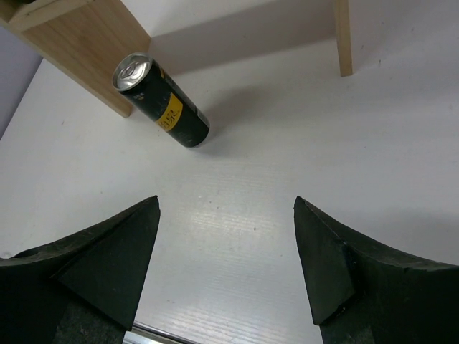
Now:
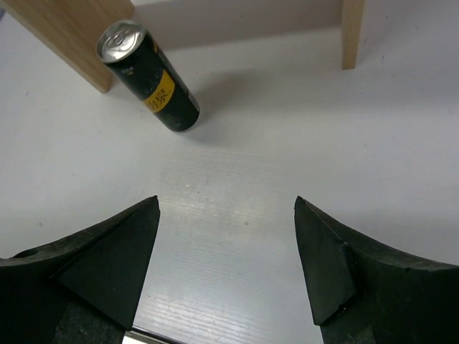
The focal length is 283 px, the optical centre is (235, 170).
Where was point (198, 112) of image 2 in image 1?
[208, 127]
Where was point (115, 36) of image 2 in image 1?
[127, 68]
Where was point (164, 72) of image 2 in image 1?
[171, 94]
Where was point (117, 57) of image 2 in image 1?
[129, 85]
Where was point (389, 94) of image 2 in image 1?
[387, 96]
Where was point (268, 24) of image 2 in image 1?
[270, 41]
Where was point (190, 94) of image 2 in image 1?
[199, 112]
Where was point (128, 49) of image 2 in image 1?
[137, 77]
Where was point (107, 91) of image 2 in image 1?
[128, 115]
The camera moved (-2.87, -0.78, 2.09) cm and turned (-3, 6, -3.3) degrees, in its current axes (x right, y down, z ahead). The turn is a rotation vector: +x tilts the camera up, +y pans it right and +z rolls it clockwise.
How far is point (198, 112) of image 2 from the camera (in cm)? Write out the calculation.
Match in image 1: (208, 127)
Lens distortion: small
Corrected for the turn = (208, 127) rotated by (3, -6, 3.3) degrees = (180, 109)
Parallax in x = 180 − 198 = -18 px
Pixels from centre = 180 − 235 = -55 px
Depth = (focal length × move right − pixels from centre × move ahead) / parallax = (283 × (-2.87) − (-55) × 2.09) / (-18) = (-812.21 − (-114.95)) / (-18) = -697.26 / (-18) = 38.7 cm
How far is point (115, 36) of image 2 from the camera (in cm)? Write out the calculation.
Match in image 1: (127, 68)
Lens distortion: small
Corrected for the turn = (127, 68) rotated by (3, -6, 3.3) degrees = (96, 38)
Parallax in x = 96 − 115 = -19 px
Pixels from centre = 96 − 235 = -139 px
Depth = (focal length × move right − pixels from centre × move ahead) / parallax = (283 × (-2.87) − (-139) × 2.09) / (-19) = (-812.21 − (-290.51)) / (-19) = -521.7 / (-19) = 27.5 cm
